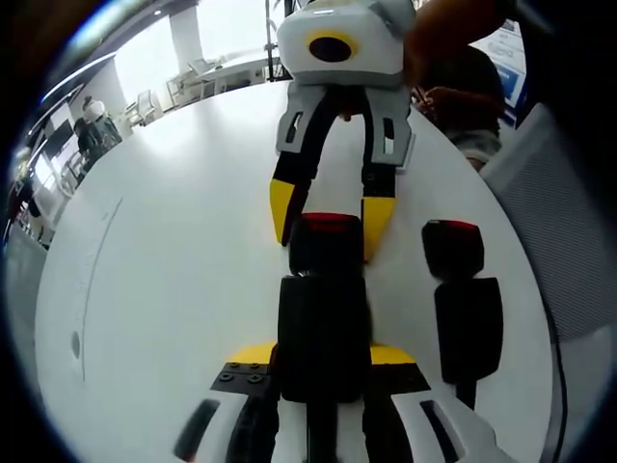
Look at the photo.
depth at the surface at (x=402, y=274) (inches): 5.9
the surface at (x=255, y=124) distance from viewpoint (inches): 11.0
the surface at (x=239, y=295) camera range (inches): 5.6
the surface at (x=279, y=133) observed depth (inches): 5.5
